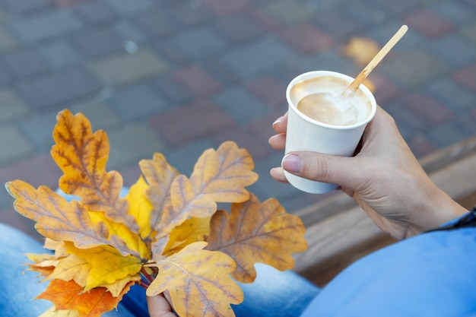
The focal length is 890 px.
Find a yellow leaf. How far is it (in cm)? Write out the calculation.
Location: (61, 217)
Endpoints: (5, 185), (131, 253)
Size in pixels = sqrt((131 - 5)^2 + (253 - 185)^2) = 143 px
Actual size ≈ 10.0 cm
Distance from the camera = focal length * actual size / size in pixels = 890 * 10.0 / 143 = 62.2 cm
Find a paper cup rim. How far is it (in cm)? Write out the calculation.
Location: (337, 75)
Endpoints: (287, 85), (376, 112)
Size in pixels = sqrt((376 - 287)^2 + (112 - 85)^2) = 93 px
Actual size ≈ 7.2 cm
Distance from the camera = focal length * actual size / size in pixels = 890 * 7.2 / 93 = 68.9 cm
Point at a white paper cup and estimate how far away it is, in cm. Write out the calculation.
Location: (321, 131)
Endpoints: (309, 192), (333, 72)
Size in pixels = sqrt((333 - 309)^2 + (192 - 72)^2) = 122 px
Actual size ≈ 9.2 cm
Distance from the camera = focal length * actual size / size in pixels = 890 * 9.2 / 122 = 67.1 cm
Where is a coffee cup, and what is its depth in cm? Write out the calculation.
Location: (325, 119)
Endpoints: (303, 191), (339, 74)
Size in pixels = sqrt((339 - 303)^2 + (191 - 74)^2) = 122 px
Actual size ≈ 9.4 cm
Distance from the camera = focal length * actual size / size in pixels = 890 * 9.4 / 122 = 68.6 cm
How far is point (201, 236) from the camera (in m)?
0.666
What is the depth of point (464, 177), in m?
0.834
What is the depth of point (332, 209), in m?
0.831
